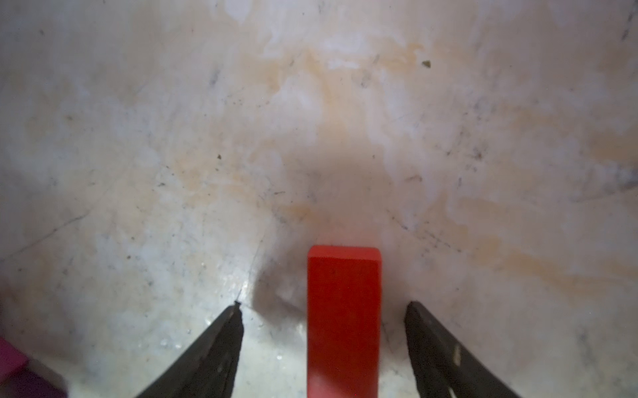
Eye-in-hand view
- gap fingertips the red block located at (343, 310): 13 millimeters
